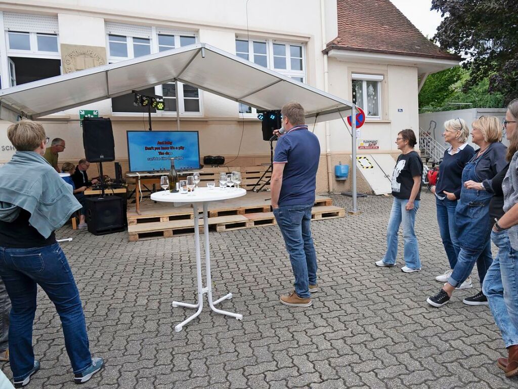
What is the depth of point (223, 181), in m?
3.615
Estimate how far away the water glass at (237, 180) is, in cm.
369.1
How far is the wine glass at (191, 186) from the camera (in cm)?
339.3
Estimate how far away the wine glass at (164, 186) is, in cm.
354.7
